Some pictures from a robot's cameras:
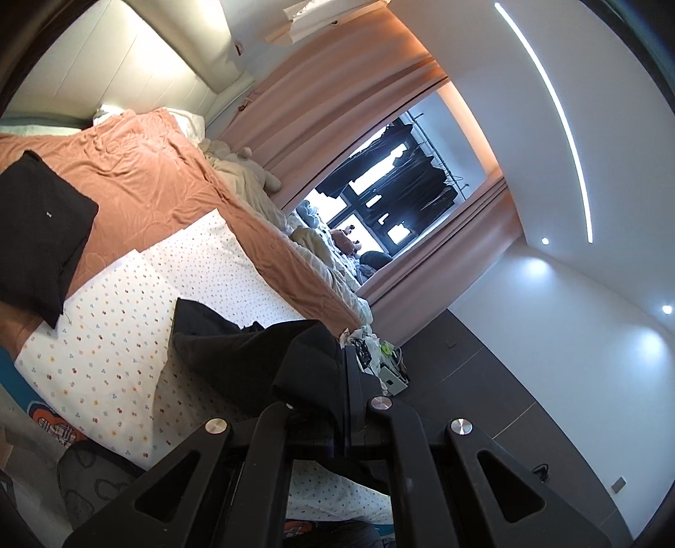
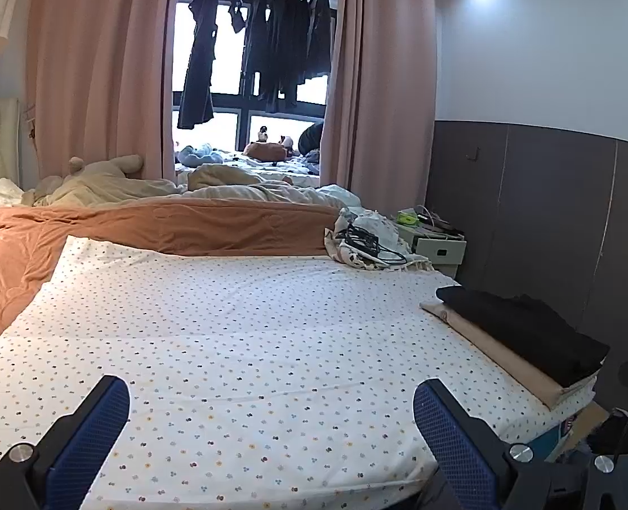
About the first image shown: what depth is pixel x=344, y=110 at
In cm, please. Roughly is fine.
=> approximately 155 cm
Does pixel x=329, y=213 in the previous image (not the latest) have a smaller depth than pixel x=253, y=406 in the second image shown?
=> no
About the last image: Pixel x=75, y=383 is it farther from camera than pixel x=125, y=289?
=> no
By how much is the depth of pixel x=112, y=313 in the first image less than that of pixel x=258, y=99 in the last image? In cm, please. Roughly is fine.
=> 218 cm
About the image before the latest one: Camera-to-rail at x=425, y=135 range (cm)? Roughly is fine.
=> approximately 221 cm
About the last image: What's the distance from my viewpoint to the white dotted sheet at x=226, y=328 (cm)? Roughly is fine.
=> approximately 62 cm
